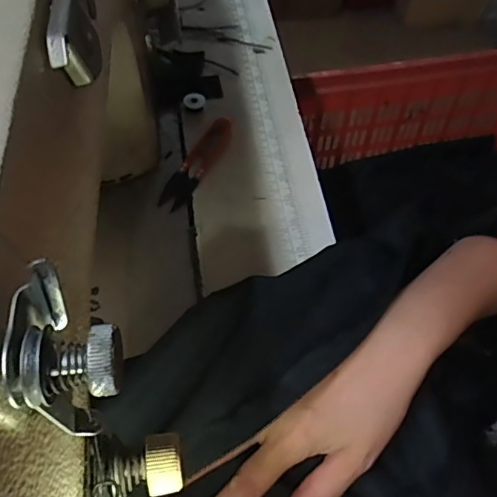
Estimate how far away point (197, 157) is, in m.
0.434
